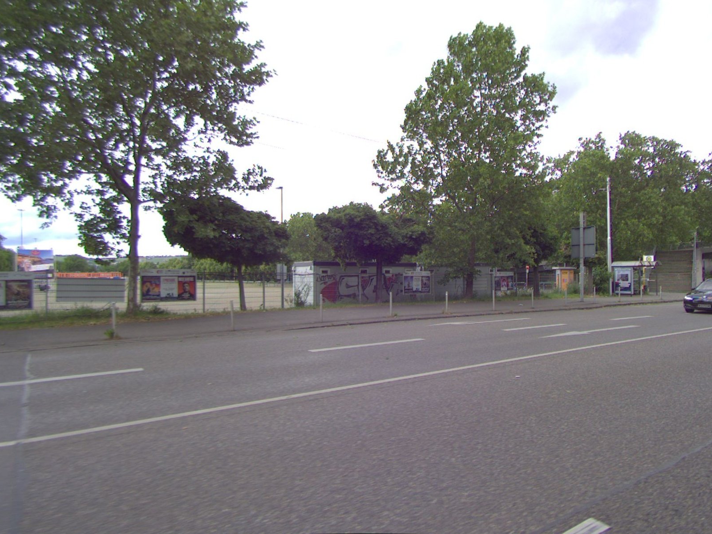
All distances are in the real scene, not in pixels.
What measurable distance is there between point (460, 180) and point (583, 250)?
9.73 metres

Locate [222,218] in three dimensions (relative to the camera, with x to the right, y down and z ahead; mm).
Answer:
(-4958, -1736, 16489)

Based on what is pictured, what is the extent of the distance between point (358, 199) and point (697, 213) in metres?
52.2

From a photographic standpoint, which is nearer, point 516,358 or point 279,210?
point 516,358

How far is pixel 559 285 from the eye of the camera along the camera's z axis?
3726 centimetres

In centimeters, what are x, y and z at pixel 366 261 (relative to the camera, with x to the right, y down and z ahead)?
(60, -29, 2526)

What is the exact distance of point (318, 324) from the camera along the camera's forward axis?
13836mm

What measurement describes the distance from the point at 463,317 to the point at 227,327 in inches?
302

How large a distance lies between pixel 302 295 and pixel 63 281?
886 cm

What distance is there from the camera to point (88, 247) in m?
15.3

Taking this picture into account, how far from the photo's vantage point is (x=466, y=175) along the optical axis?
21754 mm

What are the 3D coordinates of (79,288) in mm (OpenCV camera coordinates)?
(-9415, 713, 15224)

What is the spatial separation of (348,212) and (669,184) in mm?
46084

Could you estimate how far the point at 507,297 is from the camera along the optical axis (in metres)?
24.3

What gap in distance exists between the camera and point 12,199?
13504 millimetres

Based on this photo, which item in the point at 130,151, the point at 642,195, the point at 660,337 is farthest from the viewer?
the point at 642,195

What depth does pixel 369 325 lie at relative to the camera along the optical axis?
13.1 metres

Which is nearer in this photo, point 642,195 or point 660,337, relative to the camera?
point 660,337

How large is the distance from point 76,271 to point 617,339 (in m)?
16.2

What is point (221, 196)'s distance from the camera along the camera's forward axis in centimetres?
1827

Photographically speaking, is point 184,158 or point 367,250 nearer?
point 184,158

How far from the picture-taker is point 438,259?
2379 centimetres

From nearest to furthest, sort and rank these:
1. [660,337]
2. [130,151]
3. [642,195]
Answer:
[660,337], [130,151], [642,195]
